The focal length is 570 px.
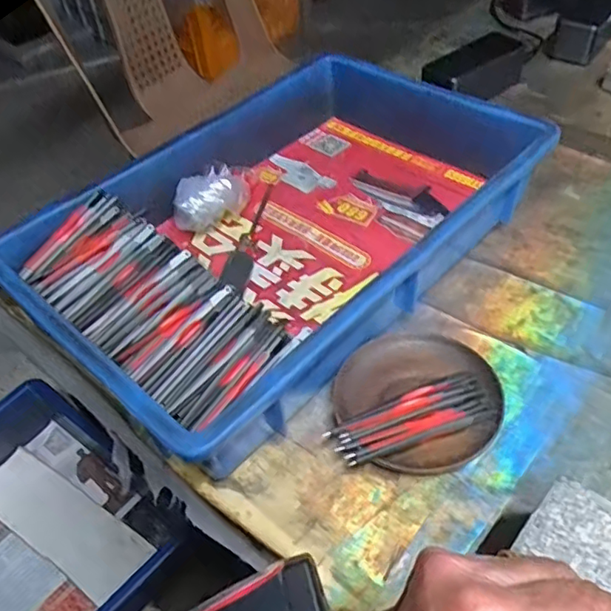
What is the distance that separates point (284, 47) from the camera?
2.02 meters

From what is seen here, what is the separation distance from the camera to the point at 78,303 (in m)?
0.44

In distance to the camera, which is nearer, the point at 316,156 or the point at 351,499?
the point at 351,499

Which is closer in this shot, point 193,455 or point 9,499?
point 193,455

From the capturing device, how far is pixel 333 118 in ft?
2.21

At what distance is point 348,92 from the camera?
26.00 inches

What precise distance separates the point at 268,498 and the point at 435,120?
1.362ft

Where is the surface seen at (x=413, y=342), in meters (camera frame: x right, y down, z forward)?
(0.084, 0.029, 0.442)

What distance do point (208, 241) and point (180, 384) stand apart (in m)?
0.20

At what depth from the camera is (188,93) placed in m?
1.05

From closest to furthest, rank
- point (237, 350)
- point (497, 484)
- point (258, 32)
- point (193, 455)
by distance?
1. point (193, 455)
2. point (497, 484)
3. point (237, 350)
4. point (258, 32)

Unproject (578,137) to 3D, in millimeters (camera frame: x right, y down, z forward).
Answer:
(298, -184, 624)

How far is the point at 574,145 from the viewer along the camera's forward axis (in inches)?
24.05

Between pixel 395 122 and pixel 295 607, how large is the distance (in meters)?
0.57

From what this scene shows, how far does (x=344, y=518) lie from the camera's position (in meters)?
0.36

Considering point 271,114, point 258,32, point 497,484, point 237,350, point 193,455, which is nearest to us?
point 193,455

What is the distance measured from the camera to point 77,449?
66.1 cm

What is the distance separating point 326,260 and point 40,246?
24.3cm

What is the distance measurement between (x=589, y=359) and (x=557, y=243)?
0.13 metres

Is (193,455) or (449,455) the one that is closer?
(193,455)

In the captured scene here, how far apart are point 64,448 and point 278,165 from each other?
0.41 meters

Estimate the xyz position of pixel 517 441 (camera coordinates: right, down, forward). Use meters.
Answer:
(0.141, 0.090, 0.378)

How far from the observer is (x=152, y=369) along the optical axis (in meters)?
0.41
